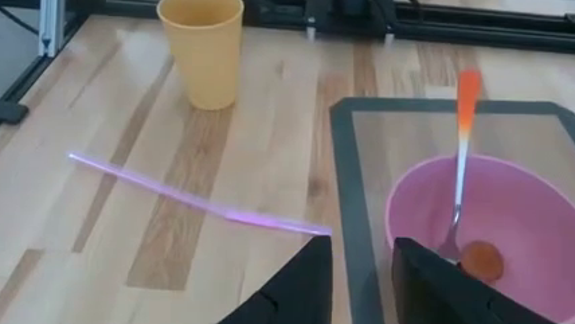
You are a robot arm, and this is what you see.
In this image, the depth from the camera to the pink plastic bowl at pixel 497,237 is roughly 13.8 in.
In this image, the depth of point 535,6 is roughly 26.3 in.
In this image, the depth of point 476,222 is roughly 14.1 in.
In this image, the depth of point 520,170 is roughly 12.9 in.
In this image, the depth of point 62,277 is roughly 13.5 in.
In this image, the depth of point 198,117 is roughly 18.9 in.
